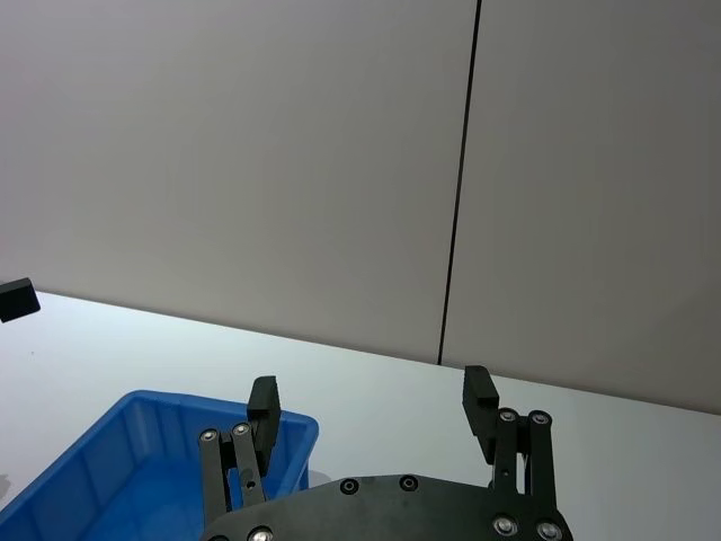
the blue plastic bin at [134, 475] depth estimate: 39.4cm.
